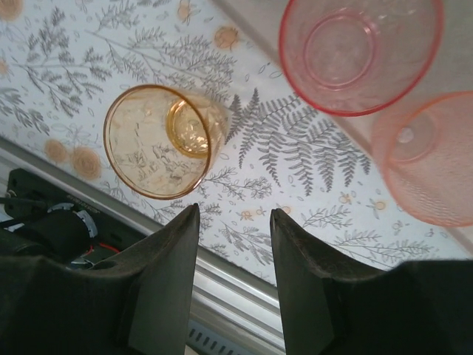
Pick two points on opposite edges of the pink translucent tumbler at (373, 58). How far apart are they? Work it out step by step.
Physical size ≈ 12.0 cm
Endpoints: (280, 58), (433, 58)
Size in the image = 433 - 280 = 153 px
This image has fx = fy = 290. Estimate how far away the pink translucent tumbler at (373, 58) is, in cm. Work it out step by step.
Depth = focal length × physical size / size in the image = 290 × 12.0 / 153 = 22.7 cm
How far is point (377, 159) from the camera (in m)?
0.261
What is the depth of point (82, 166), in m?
0.336
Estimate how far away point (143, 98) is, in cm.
21.5
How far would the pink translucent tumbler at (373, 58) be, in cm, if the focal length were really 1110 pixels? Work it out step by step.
Depth = focal length × physical size / size in the image = 1110 × 12.0 / 153 = 87.1 cm
